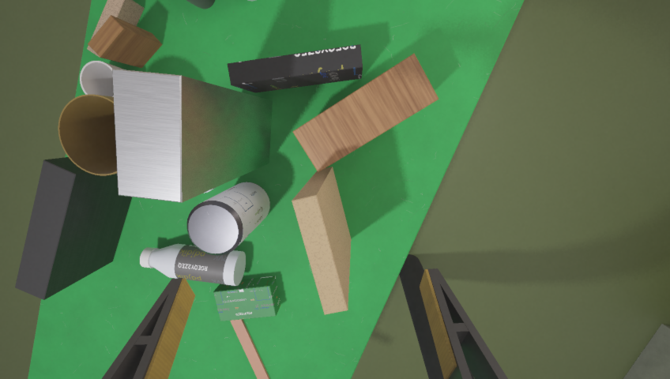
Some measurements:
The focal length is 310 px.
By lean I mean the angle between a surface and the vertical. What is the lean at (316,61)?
90°
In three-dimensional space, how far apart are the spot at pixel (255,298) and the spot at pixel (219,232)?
16 cm
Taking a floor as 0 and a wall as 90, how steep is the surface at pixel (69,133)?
90°
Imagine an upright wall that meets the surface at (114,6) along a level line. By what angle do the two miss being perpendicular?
0°
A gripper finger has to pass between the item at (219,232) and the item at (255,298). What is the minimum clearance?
9 cm
